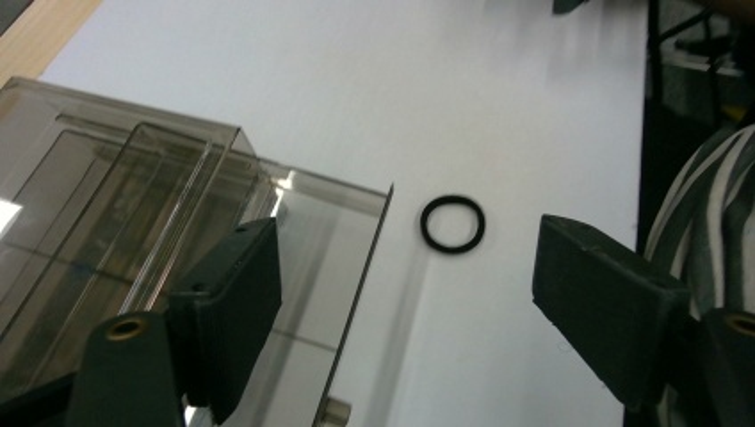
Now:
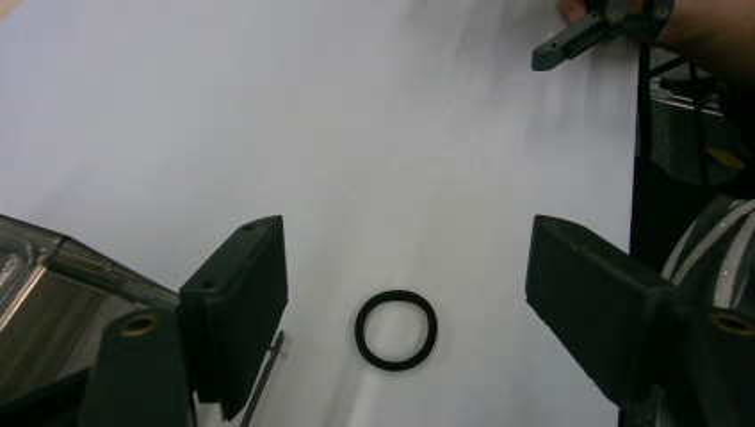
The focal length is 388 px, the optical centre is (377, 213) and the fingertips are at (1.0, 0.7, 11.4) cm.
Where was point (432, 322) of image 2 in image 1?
[481, 218]
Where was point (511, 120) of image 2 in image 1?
[535, 61]
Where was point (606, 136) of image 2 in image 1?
[618, 72]
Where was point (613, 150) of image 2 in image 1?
[624, 83]
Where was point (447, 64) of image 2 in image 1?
[478, 19]
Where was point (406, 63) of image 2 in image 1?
[442, 18]
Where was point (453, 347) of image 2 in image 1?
[498, 237]
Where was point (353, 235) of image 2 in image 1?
[411, 156]
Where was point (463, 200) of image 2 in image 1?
[499, 127]
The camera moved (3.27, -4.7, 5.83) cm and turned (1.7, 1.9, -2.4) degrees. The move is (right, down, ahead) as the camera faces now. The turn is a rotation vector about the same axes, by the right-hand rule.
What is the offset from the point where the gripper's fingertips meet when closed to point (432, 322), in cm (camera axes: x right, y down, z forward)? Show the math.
Match in image 1: (481, 218)
Lens distortion: small
With the camera's turn undone = (481, 218) rotated by (-1.7, -1.9, 2.4) degrees = (467, 233)
Shift in y = 233 - 322 = -89 px
Pixels from centre = 233 - 213 = 20 px
Depth = (focal length * move down - pixels from centre * move ahead) / shift = (388 * (-4.7) - 20 * 5.83) / (-89) = (-1823.6 - 116.6) / (-89) = -1940.2 / (-89) = 21.8 cm
Right of the camera = (x - centre x) * depth / focal length = (432 - 377) * 21.8 / 388 = 3.1 cm
Down from the camera = (y - centre y) * depth / focal length = (322 - 213) * 21.8 / 388 = 6.1 cm
Offset = (right, down, depth) - fingertips = (3.1, 6.1, 21.8) - (1.0, 0.7, 11.4) = (2.1, 5.4, 10.4) cm
Between the fingers? no
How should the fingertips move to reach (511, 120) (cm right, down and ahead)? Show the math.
Match in image 1: (535, 61)
Lens distortion: small
With the camera's turn undone = (535, 61) rotated by (-1.7, -1.9, 2.4) degrees = (524, 82)
Shift in y = 82 - 120 = -38 px
Pixels from centre = 82 - 213 = -131 px
Depth = (focal length * move down - pixels from centre * move ahead) / shift = (388 * (-4.7) - (-131) * 5.83) / (-38) = (-1823.6 - (-763.73)) / (-38) = -1059.87 / (-38) = 27.9 cm
Right of the camera = (x - centre x) * depth / focal length = (511 - 377) * 27.9 / 388 = 9.6 cm
Down from the camera = (y - centre y) * depth / focal length = (120 - 213) * 27.9 / 388 = -6.7 cm
Offset = (right, down, depth) - fingertips = (9.6, -6.7, 27.9) - (1.0, 0.7, 11.4) = (8.6, -7.4, 16.5) cm
Between the fingers? no
